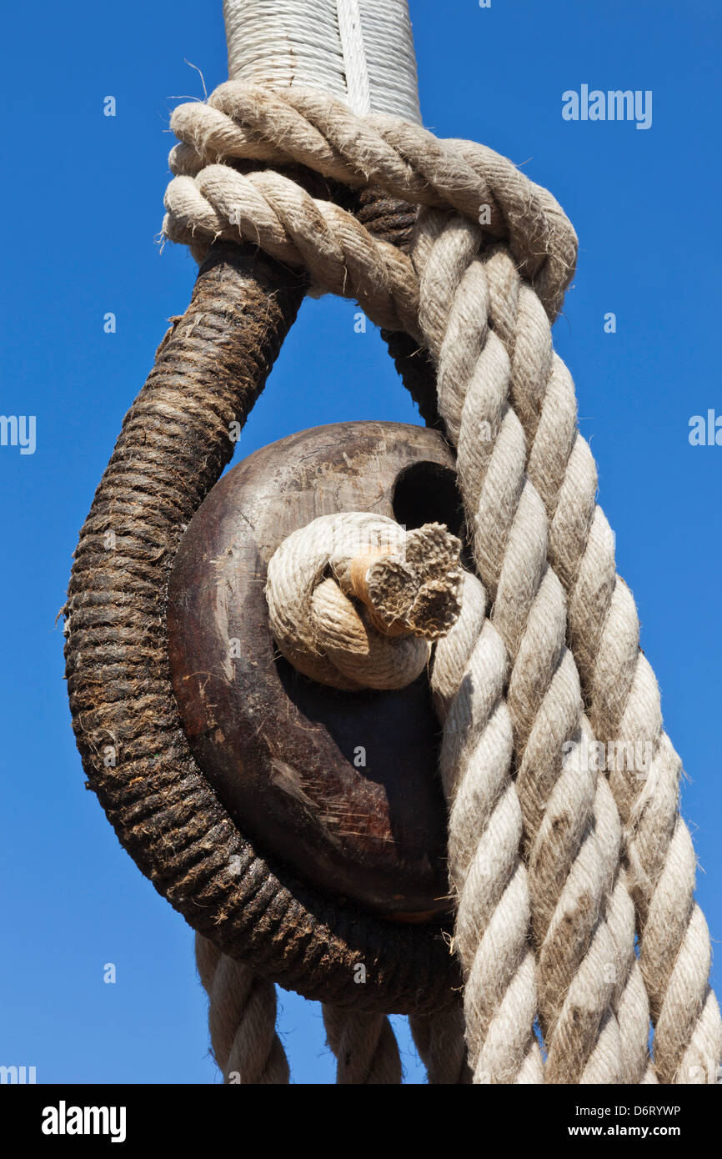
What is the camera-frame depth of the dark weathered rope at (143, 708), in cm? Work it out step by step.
Edge pixels: (210, 255), (381, 1012)
Physical size parallel to the image plane ≈ 30.8 cm
Apparent size = √((381 − 210)² + (1012 − 255)²) = 776 px
Focal length ≈ 2020 px
Depth = focal length × physical size / apparent size = 2020 × 30.8 / 776 = 80.2 cm
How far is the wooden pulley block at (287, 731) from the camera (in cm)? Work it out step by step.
Edge pixels: (350, 421), (334, 898)
Physical size parallel to the image plane ≈ 18.9 cm
Apparent size = √((350 − 334)² + (898 − 421)²) = 477 px
Depth = focal length × physical size / apparent size = 2020 × 18.9 / 477 = 80.0 cm
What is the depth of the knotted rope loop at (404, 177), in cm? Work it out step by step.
Edge pixels: (175, 109), (576, 263)
Physical size parallel to the image plane ≈ 19.1 cm
Apparent size = √((576 − 175)² + (263 − 109)²) = 430 px
Depth = focal length × physical size / apparent size = 2020 × 19.1 / 430 = 89.7 cm
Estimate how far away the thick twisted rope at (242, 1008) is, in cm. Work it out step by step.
Edge pixels: (198, 934), (227, 1082)
Physical size parallel to the image plane ≈ 6.7 cm
Apparent size = √((227 − 198)² + (1082 − 934)²) = 151 px
Depth = focal length × physical size / apparent size = 2020 × 6.7 / 151 = 89.6 cm
